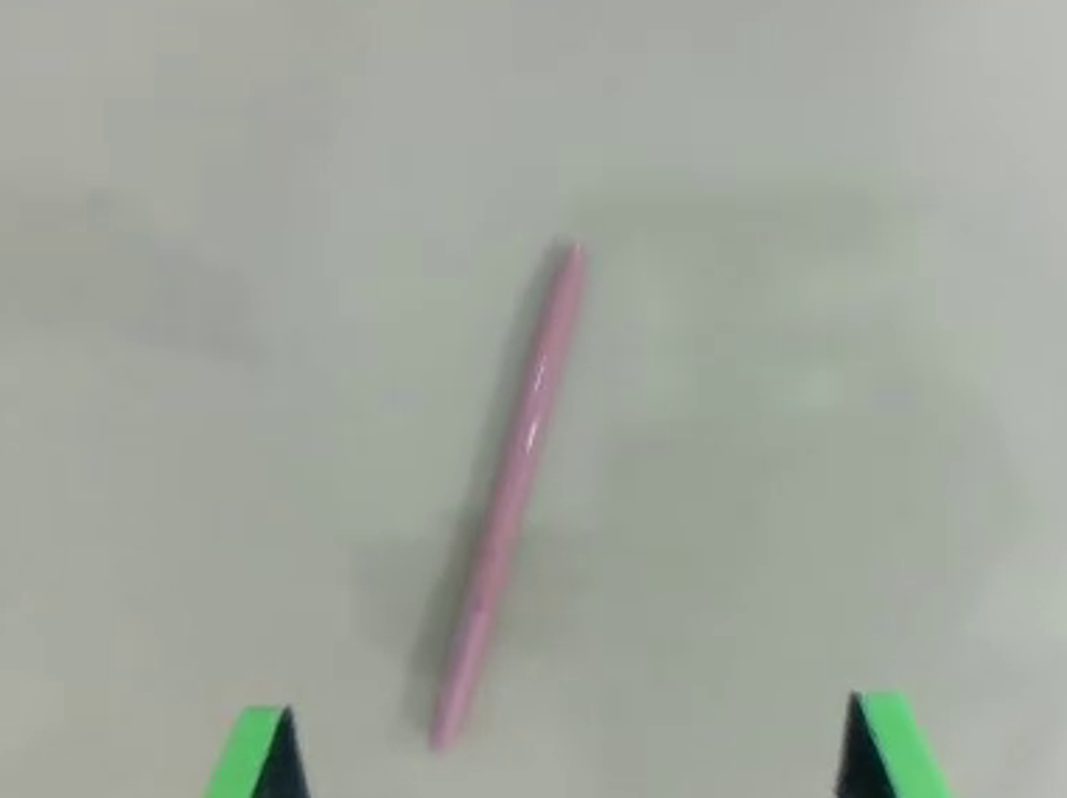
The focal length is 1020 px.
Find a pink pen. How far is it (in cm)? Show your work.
Pixel: (522, 446)
Edges: (446, 743), (575, 244)
Apparent size = √((575 − 446)² + (743 − 244)²) = 515 px
Real size ≈ 14.0 cm
Depth = focal length × real size / apparent size = 1020 × 14.0 / 515 = 27.7 cm
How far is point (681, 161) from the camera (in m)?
0.261
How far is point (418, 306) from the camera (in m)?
0.260
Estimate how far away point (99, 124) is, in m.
0.243
